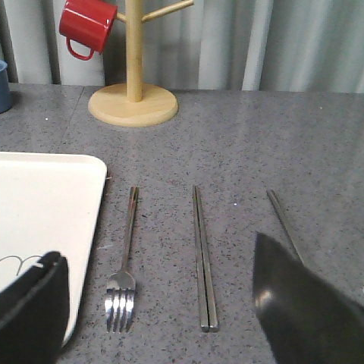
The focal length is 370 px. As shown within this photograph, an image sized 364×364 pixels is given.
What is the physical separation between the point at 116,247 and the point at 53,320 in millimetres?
267

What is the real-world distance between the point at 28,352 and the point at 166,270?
26.8 cm

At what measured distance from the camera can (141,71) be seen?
1.930ft

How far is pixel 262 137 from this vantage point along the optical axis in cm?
56.1

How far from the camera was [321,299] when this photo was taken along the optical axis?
0.084 m

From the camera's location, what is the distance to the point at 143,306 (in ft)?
1.032

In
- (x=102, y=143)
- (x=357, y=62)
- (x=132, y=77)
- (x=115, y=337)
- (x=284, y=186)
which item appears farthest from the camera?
(x=357, y=62)

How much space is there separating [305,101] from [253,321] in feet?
1.536

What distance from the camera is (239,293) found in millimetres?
333

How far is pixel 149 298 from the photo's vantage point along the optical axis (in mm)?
321

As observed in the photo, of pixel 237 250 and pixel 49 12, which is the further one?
pixel 49 12

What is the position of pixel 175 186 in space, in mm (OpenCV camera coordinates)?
(-9, 5, 450)

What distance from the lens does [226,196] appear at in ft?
1.448

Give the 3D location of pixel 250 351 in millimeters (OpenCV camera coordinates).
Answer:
(52, 128, 293)

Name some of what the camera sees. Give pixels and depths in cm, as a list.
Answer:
- chopsticks [203, 257]: 36.1 cm
- slim handle [283, 224]: 40.8 cm
- fork [126, 257]: 35.2 cm

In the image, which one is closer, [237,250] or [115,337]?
[115,337]

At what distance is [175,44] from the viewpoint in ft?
2.174

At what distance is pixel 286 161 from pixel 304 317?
44.3cm
